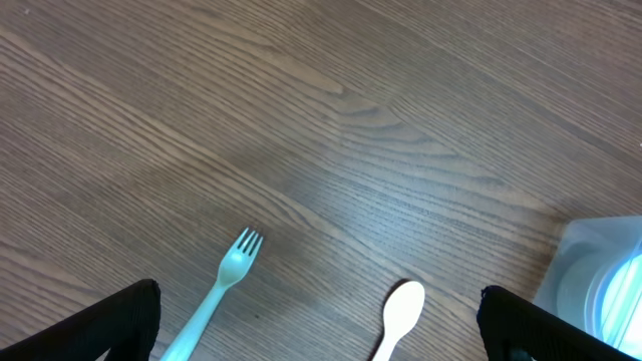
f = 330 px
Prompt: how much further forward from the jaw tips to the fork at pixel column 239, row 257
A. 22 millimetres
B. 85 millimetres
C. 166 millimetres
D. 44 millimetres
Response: C

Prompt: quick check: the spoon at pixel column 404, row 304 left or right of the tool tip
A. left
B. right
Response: B

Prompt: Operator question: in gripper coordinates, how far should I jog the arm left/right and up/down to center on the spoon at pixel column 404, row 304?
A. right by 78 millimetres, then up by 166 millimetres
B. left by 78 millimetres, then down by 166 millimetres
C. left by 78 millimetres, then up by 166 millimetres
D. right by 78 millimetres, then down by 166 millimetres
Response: D

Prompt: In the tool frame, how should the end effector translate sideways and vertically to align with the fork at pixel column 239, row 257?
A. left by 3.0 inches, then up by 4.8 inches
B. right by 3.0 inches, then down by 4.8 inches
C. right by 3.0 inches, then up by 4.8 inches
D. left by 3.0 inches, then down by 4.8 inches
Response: D

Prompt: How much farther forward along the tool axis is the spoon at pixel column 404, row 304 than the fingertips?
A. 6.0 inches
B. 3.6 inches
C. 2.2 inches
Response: A

